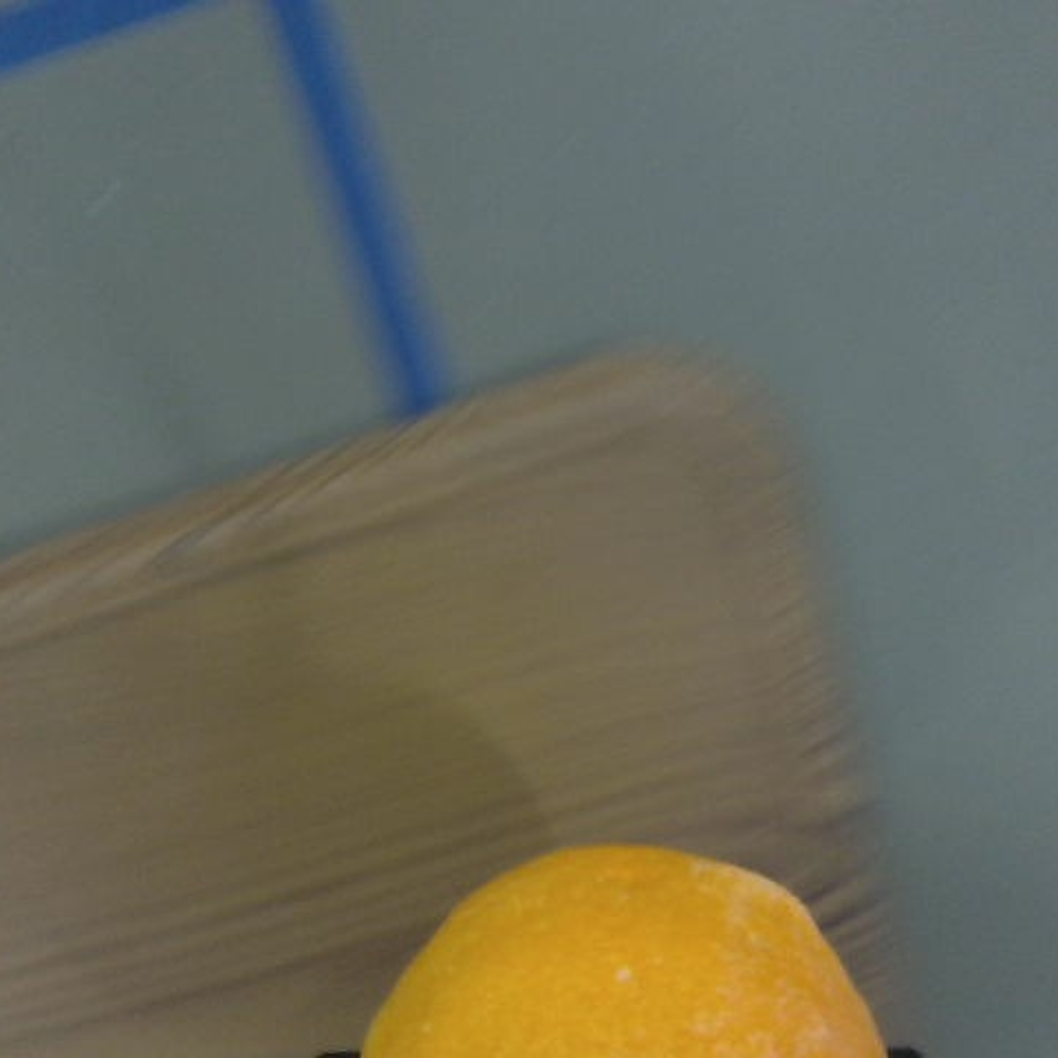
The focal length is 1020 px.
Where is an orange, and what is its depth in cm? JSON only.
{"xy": [627, 959], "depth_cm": 13.1}
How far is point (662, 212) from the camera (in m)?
0.198
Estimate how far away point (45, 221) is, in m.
0.185
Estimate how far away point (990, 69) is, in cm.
20.0
